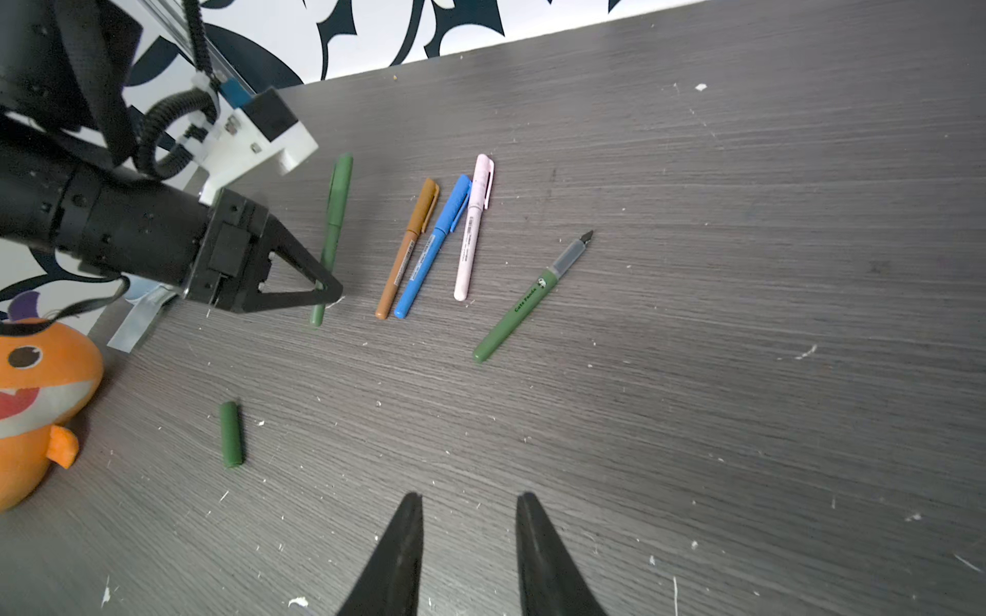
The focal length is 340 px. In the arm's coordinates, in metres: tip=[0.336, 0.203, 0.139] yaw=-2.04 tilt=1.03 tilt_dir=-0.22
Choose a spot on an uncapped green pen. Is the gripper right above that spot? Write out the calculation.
Uncapped green pen: at (528, 304)
Spot straight below the gripper: (560, 516)
Offset right in the image ≈ -0.007 m
Offset up in the image ≈ 0.125 m
Image right, in the arm's axes = (cos(yaw), sin(yaw)) = (cos(-2.04), sin(-2.04)) = (-0.452, -0.892)
Image up, in the arm's axes = (-sin(yaw), cos(yaw)) = (0.892, -0.452)
Move = offset right × image right + offset up × image up = -0.007 × (-0.452, -0.892) + 0.125 × (0.892, -0.452) = (0.115, -0.050) m
New position = tip + move = (0.336, 0.203) + (0.115, -0.050) = (0.451, 0.153) m
Distance to move = √(0.115² + (-0.050)²) = 0.125 m
Lined up (within 0.02 m)? 0.125 ≥ 0.02, so no
